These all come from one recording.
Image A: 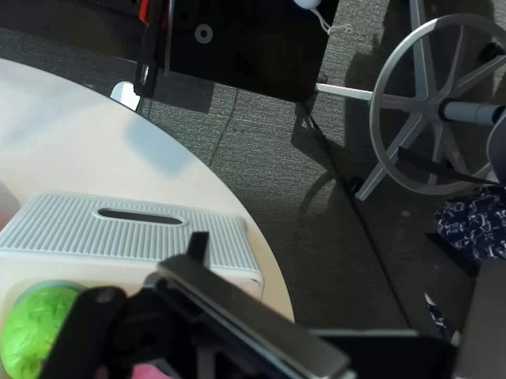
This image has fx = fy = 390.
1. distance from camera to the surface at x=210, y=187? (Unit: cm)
The surface at x=210, y=187 sits about 52 cm away.
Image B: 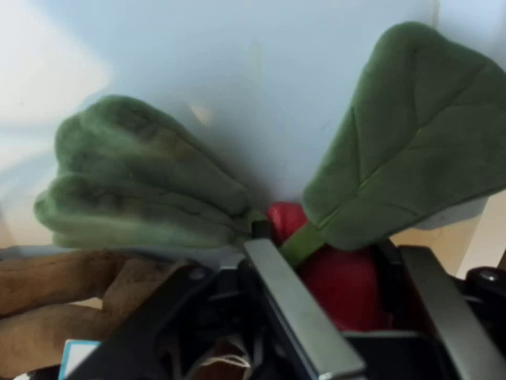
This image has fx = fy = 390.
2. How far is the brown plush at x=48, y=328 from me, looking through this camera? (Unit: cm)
Roughly 16 cm.
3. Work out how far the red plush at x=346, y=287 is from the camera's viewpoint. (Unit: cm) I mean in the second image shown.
Roughly 13 cm.
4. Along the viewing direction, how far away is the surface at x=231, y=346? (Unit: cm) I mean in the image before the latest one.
It's about 9 cm away.
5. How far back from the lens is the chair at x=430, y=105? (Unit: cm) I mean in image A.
It's 117 cm away.
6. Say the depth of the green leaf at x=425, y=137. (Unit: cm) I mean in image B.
Depth: 12 cm.
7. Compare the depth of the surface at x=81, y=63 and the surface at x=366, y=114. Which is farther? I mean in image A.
The surface at x=366, y=114 lies farther out.
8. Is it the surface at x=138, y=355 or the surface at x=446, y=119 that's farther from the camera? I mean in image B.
The surface at x=446, y=119.
